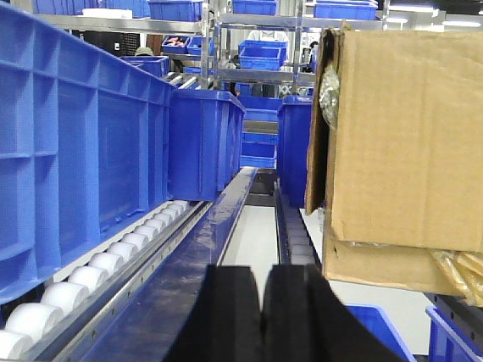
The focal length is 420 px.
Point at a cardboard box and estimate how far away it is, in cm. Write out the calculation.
Pixel: (422, 136)
Edges: (416, 290), (431, 32)
Size in the image = sqrt((431 - 416)**2 + (290 - 32)**2) = 258 px
Actual size ~ 18.9 cm
Distance from the camera = focal length * actual size / size in the image = 420 * 18.9 / 258 = 30.8 cm
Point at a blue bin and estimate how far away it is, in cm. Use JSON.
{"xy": [66, 153], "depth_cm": 32.0}
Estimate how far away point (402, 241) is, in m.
0.310
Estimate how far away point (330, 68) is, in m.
0.338
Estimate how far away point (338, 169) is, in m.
0.311
